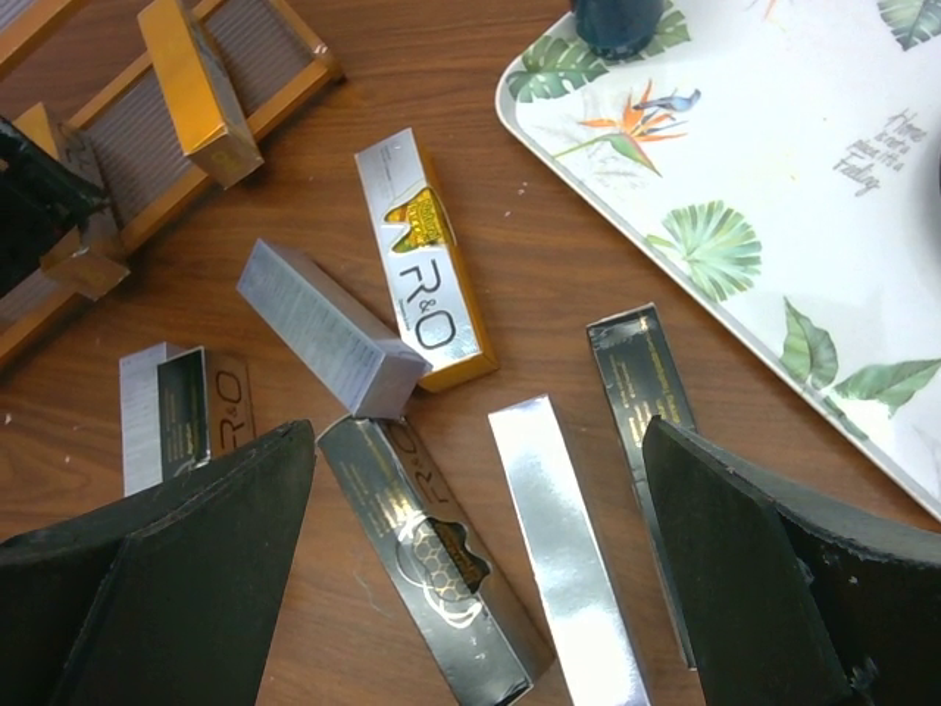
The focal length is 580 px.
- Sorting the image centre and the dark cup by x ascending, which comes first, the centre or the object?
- the centre
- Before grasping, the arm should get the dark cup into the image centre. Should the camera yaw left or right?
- right
